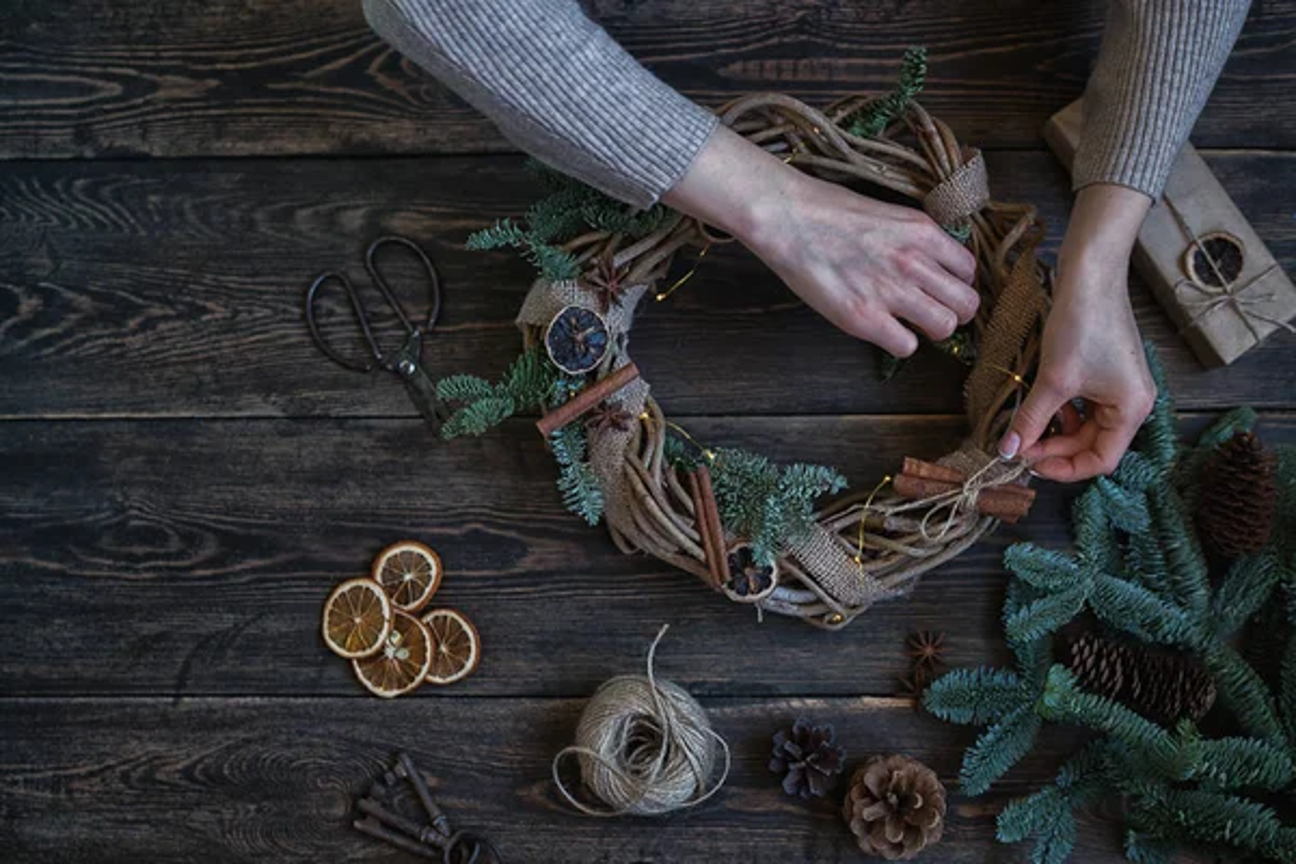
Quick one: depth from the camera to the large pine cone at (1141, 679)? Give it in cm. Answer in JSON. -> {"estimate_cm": 104.1}
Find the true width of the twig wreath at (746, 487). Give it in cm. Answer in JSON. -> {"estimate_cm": 37.4}
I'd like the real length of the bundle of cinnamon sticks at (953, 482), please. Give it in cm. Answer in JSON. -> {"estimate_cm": 8.3}
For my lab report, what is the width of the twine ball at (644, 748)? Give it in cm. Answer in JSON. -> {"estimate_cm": 10.5}
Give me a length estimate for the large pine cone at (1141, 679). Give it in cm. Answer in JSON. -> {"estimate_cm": 9.6}
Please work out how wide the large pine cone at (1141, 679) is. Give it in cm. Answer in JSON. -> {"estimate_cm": 4.0}
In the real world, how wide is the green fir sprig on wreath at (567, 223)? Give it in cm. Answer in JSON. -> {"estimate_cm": 6.6}
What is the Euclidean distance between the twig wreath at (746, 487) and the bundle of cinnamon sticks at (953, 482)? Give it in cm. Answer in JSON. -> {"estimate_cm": 12.7}
